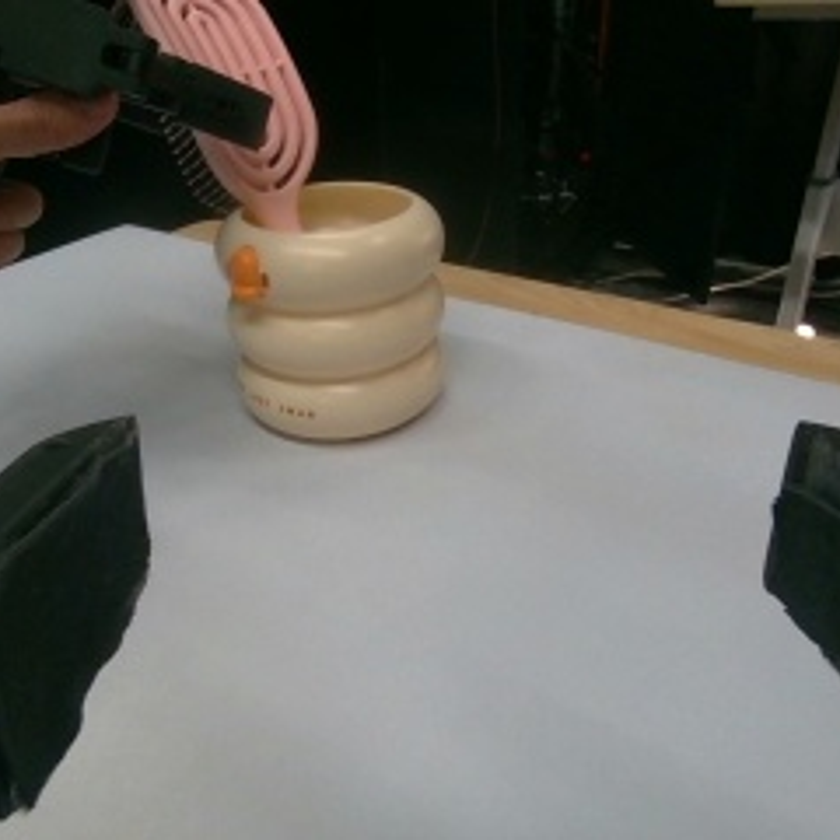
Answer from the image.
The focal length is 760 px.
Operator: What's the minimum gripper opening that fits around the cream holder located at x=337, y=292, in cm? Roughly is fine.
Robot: Close to 10cm.
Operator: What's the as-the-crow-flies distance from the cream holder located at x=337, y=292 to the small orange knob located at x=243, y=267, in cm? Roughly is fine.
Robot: Approximately 4cm.
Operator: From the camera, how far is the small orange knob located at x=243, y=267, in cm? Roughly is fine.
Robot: Roughly 31cm.
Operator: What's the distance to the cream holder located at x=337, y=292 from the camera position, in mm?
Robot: I'd estimate 310mm.
